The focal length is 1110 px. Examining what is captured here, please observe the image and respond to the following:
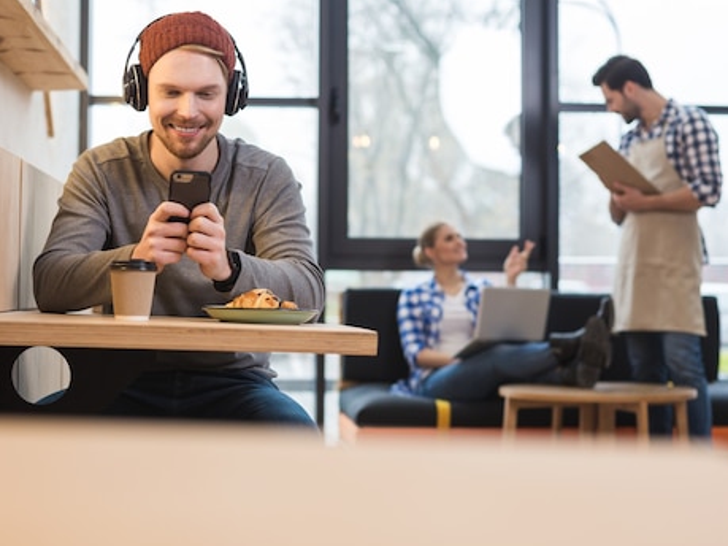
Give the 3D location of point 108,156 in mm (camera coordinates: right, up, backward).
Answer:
(-491, 224, -2127)

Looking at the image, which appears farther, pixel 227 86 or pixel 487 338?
pixel 487 338

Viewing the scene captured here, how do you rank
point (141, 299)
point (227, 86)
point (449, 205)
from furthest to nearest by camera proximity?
1. point (449, 205)
2. point (227, 86)
3. point (141, 299)

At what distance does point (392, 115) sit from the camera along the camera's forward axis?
17.4 ft

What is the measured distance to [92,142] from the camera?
5209 mm

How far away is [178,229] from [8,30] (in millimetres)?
1666

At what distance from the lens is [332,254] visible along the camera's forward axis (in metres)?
5.23

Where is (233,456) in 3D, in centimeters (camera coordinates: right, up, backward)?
(-3, -4, -27)

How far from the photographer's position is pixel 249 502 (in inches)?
9.8

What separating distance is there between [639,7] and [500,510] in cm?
551

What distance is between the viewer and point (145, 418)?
1.89m

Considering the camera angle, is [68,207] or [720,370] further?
[720,370]

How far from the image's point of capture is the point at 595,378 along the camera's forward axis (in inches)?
159

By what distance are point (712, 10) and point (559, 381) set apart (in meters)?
2.32

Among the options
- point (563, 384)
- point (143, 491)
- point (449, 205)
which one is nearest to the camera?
point (143, 491)

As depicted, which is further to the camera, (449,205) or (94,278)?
(449,205)

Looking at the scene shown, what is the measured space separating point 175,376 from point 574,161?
12.2 feet

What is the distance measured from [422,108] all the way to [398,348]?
1.23 m

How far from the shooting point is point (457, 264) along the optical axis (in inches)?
185

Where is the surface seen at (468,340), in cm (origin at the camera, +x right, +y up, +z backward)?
(43, -27, -454)

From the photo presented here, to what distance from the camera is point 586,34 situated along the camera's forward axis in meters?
5.38

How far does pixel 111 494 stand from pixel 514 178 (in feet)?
17.0

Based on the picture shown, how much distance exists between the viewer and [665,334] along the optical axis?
4042 millimetres
